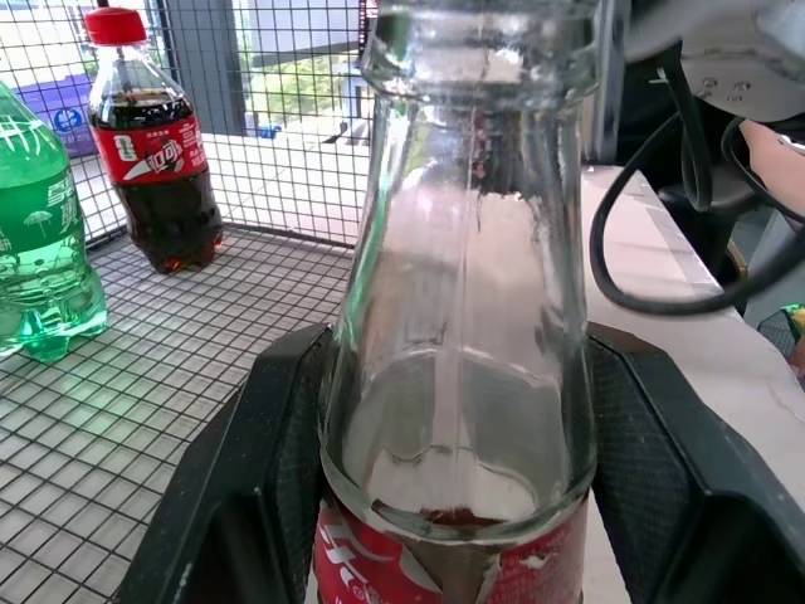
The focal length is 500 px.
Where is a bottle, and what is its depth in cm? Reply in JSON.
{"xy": [144, 125], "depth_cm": 28.2}
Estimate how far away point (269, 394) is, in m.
0.071
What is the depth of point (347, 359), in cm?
7.3
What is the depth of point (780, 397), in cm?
24.0
